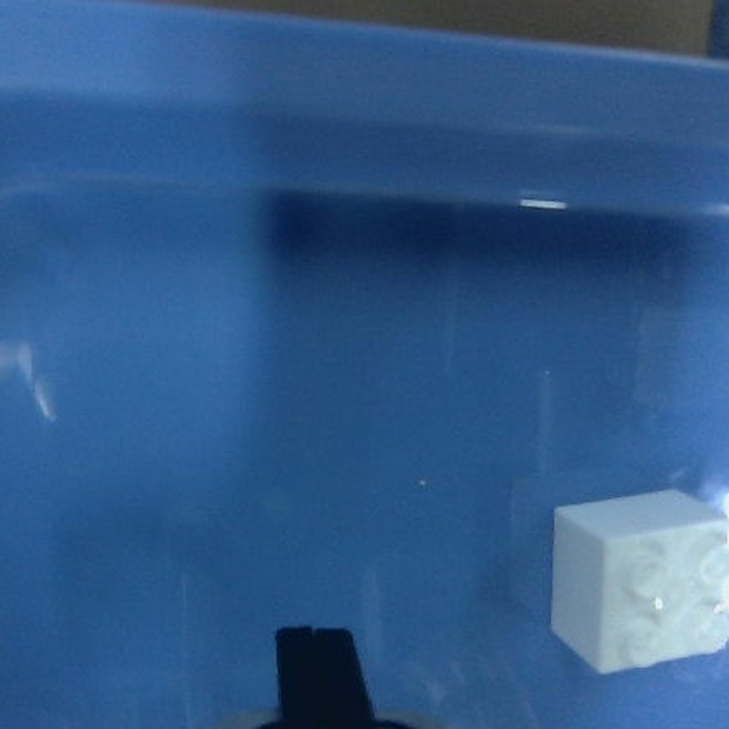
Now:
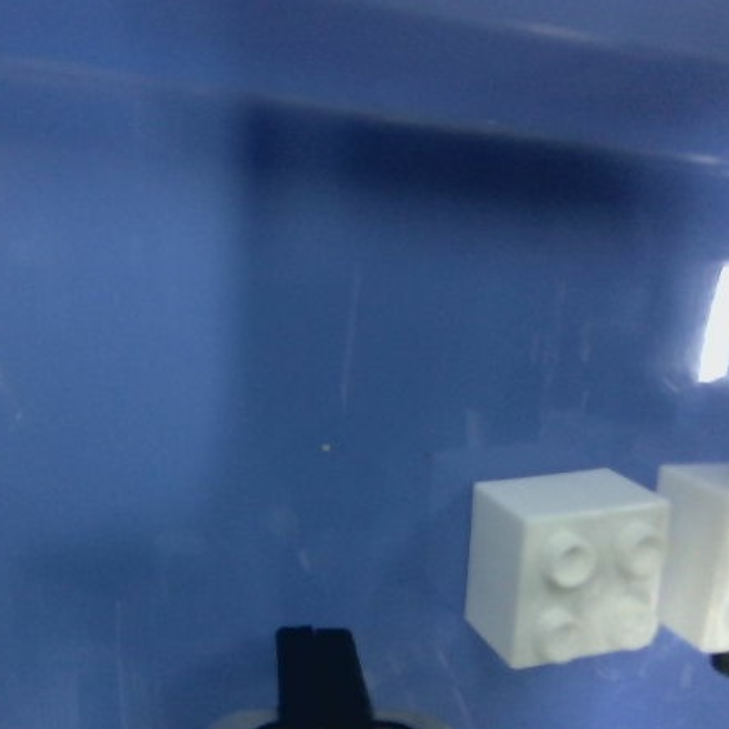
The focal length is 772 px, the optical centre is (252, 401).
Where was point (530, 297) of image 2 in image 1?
[598, 340]
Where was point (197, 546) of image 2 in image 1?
[311, 573]
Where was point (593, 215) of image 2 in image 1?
[652, 265]
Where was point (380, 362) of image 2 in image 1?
[467, 404]
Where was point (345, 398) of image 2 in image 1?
[437, 438]
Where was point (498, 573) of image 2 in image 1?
[582, 588]
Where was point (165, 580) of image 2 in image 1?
[285, 603]
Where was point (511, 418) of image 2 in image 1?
[586, 448]
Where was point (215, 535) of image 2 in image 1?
[327, 562]
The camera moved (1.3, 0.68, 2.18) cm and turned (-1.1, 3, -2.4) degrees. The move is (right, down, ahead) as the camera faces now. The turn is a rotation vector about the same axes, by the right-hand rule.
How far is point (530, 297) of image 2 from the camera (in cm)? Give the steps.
In image 1: (598, 340)
Lens distortion: small
Without the rotation = (598, 340) rotated by (1.1, -3, 2.4) degrees = (554, 340)
Disparity in y = 340 - 297 = 43 px
Pixels from centre = 340 - 401 = -61 px
Depth = (focal length × move down - pixels from centre × move ahead) / disparity = (772 × 0.68 - (-61) × 2.18) / 43 = (524.96 - (-132.98)) / 43 = 657.94 / 43 = 15.3 cm
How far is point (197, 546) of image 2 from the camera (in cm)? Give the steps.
In image 1: (311, 573)
Lens distortion: small
Without the rotation = (311, 573) rotated by (1.1, -3, 2.4) degrees = (263, 559)
Disparity in x = 263 - 197 = 66 px
Pixels from centre = 263 - 252 = 11 px
Depth = (focal length × move right - pixels from centre × move ahead) / disparity = (772 × 1.3 - 11 × 2.18) / 66 = (1003.6 - 23.98) / 66 = 979.62 / 66 = 14.8 cm
